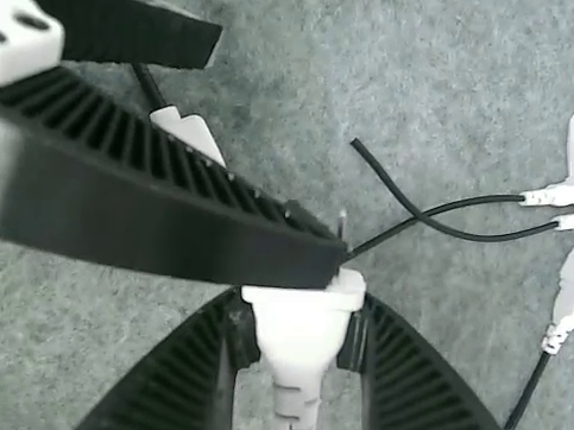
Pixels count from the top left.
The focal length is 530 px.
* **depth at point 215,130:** 243 millimetres
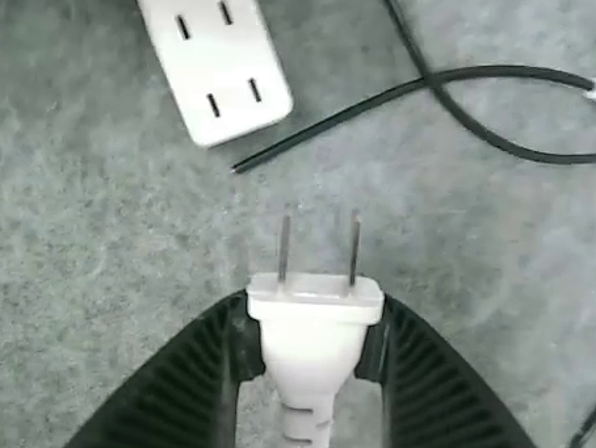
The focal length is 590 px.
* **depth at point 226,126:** 166 millimetres
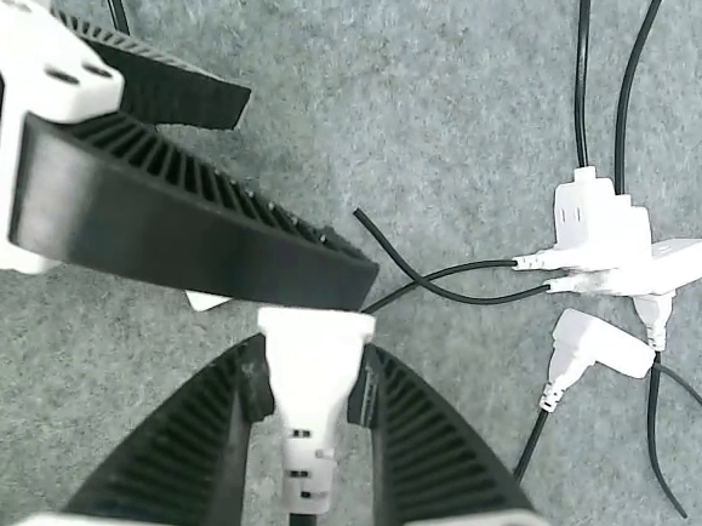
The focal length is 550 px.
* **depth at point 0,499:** 233 millimetres
